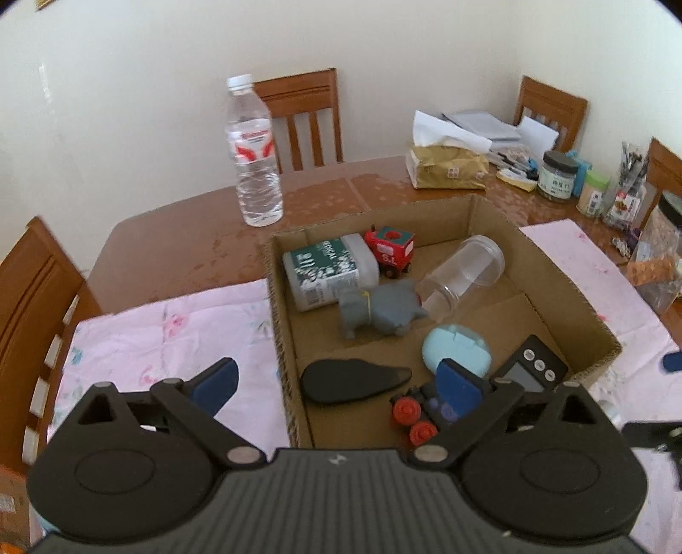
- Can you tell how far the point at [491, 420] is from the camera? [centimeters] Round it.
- about 7 cm
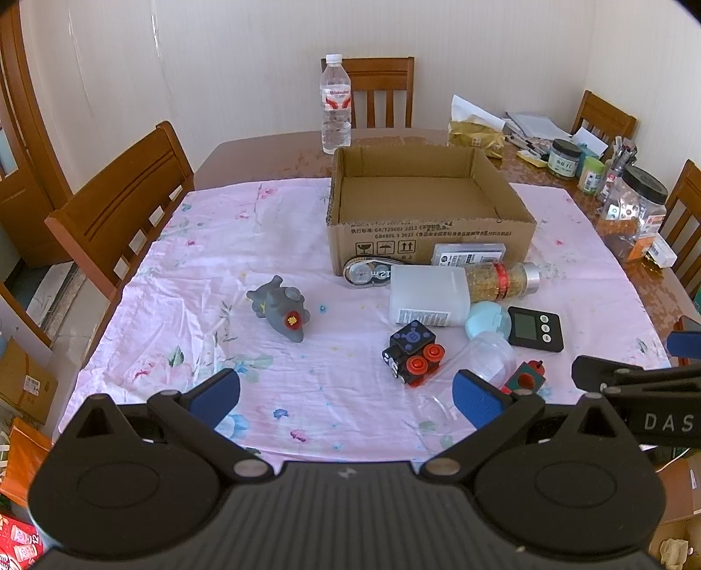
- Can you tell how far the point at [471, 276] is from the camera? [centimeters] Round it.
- about 34 cm
